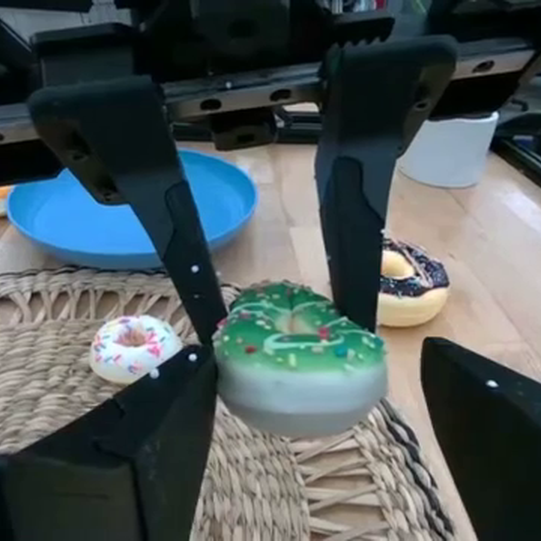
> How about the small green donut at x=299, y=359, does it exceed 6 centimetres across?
nope
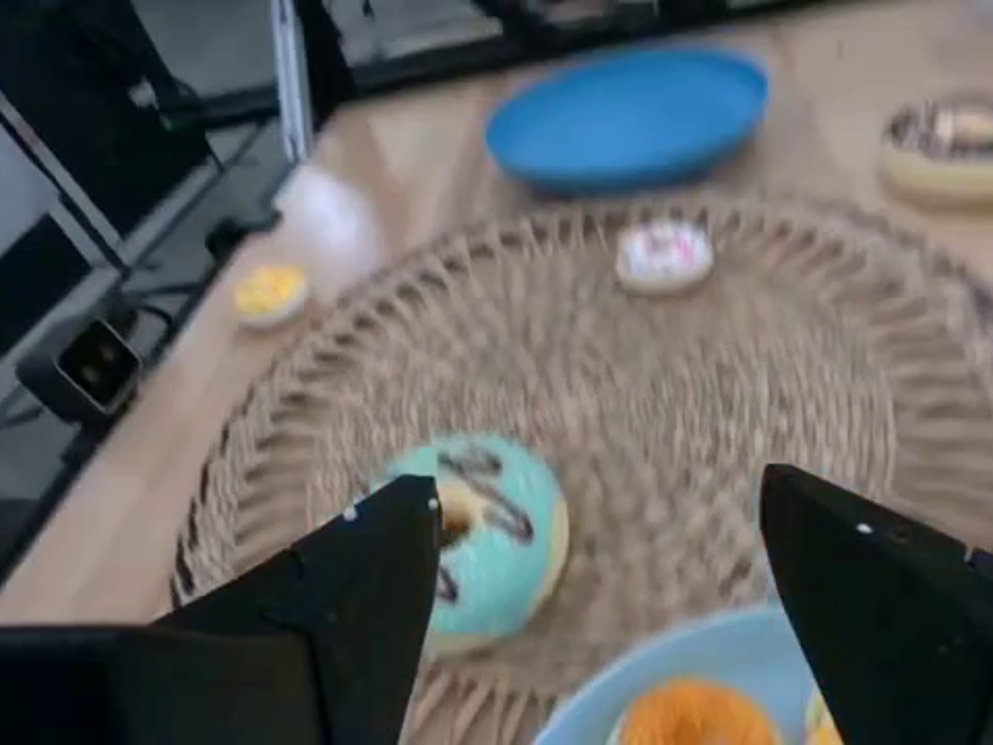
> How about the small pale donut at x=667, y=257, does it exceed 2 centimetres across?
yep
